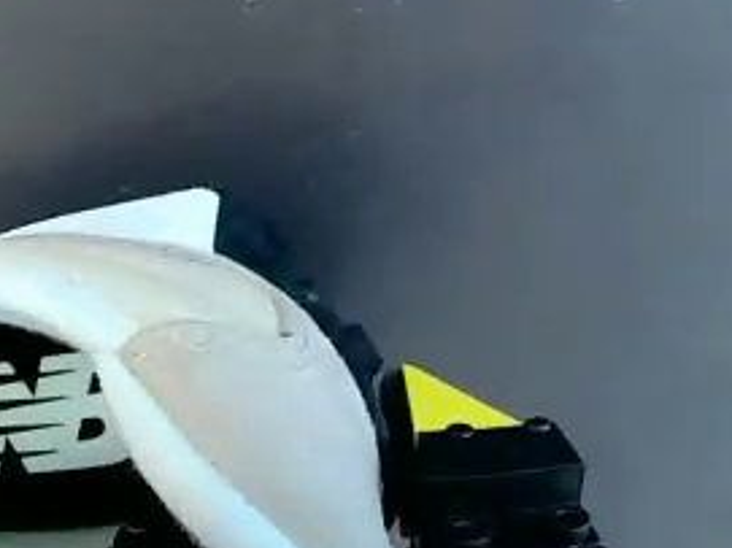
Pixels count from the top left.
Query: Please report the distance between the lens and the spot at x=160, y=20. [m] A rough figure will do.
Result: 0.16 m
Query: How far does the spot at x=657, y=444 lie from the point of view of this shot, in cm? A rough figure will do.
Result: 20 cm
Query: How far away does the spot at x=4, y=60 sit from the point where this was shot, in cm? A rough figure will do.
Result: 15 cm
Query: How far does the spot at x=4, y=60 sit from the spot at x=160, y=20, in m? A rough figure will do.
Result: 0.06 m
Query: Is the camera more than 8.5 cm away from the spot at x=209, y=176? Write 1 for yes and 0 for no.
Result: 1
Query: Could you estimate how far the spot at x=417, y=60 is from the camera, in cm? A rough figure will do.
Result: 17 cm
